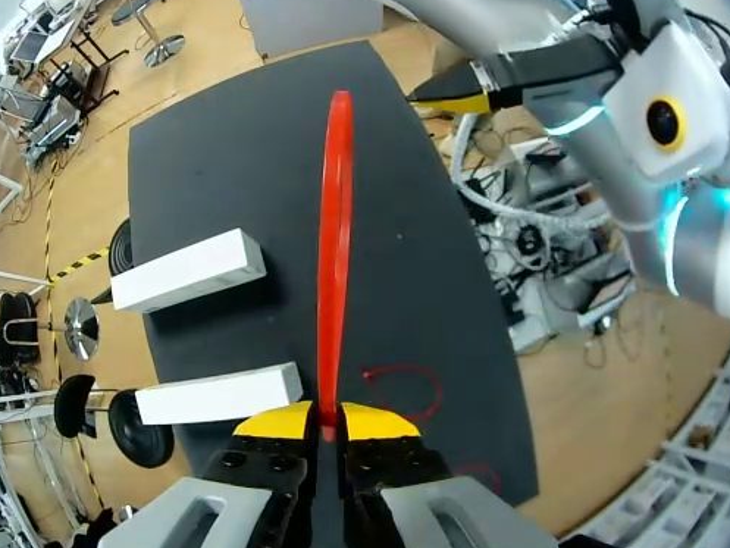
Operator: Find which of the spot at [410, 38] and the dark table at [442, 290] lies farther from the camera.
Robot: the spot at [410, 38]
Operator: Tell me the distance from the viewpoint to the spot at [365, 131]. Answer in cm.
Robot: ~60.1 centimeters
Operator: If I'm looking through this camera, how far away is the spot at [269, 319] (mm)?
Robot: ~536 millimeters
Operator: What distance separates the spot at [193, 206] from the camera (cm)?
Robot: ~56.5 centimeters
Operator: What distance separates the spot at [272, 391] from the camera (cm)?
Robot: ~40.9 centimeters
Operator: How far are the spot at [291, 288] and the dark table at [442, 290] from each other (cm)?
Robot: ~27.4 centimeters
